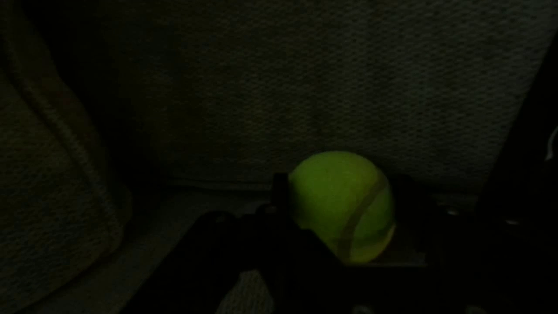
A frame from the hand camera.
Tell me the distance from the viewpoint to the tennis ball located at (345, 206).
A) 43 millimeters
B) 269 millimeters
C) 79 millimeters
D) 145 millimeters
D
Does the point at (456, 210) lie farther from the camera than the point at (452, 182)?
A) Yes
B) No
B
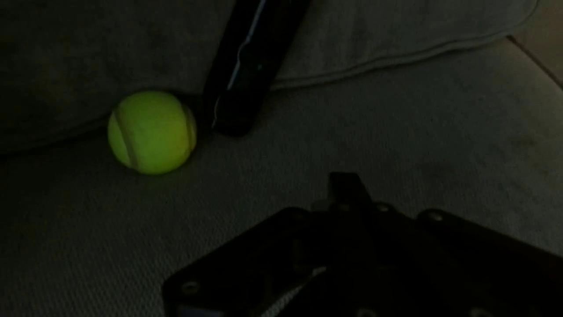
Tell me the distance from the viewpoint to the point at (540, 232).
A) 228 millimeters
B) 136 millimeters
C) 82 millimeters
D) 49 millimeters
A
